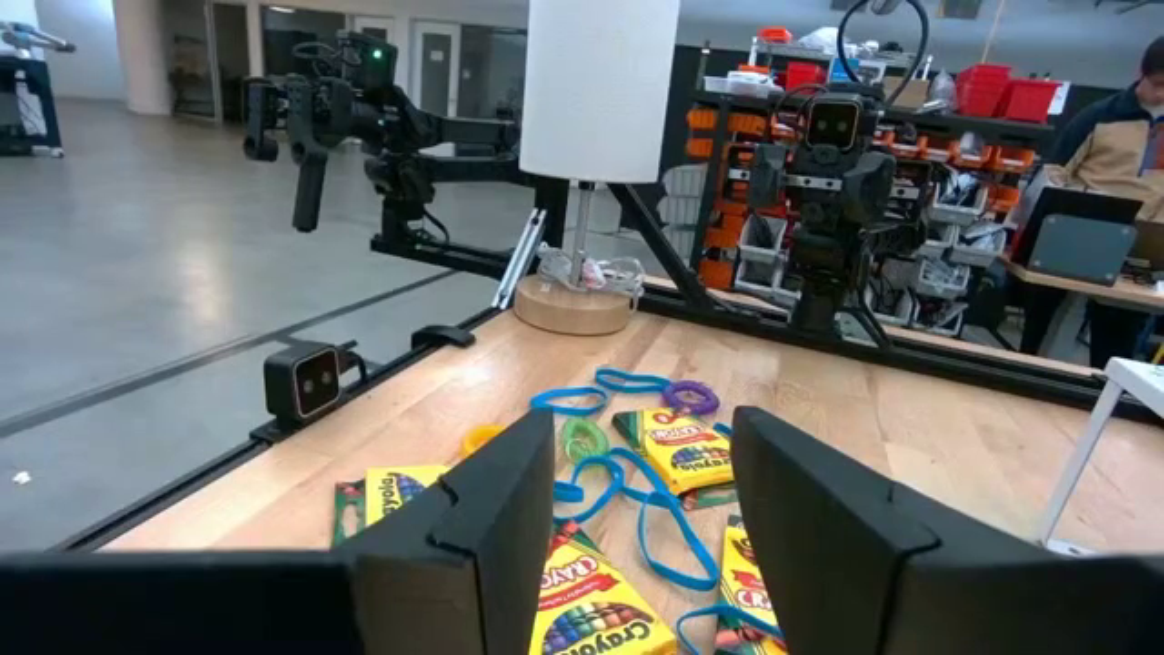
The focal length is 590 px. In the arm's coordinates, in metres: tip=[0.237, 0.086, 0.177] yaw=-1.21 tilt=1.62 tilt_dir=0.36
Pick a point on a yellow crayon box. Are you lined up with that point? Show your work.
Yellow crayon box: at (595, 617)
Going straight down, the gripper lands: below the picture
Error right in the picture ~ 0.016 m
Error up in the picture ~ 0.130 m
Picture right, in the arm's axes = (cos(yaw), sin(yaw)) = (cos(-1.21), sin(-1.21)) = (0.353, -0.936)
Picture up, in the arm's axes = (-sin(yaw), cos(yaw)) = (0.936, 0.353)
Move = error right * picture right + error up * picture up = 0.016 * (0.353, -0.936) + 0.130 * (0.936, 0.353) = (0.127, 0.031) m
Target = tip + move = (0.237, 0.086) + (0.127, 0.031) = (0.364, 0.117) m
Distance to move = sqrt(0.127**2 + 0.031**2) = 0.131 m
Lined up (within 0.02 m)? 0.131 >= 0.02, so no
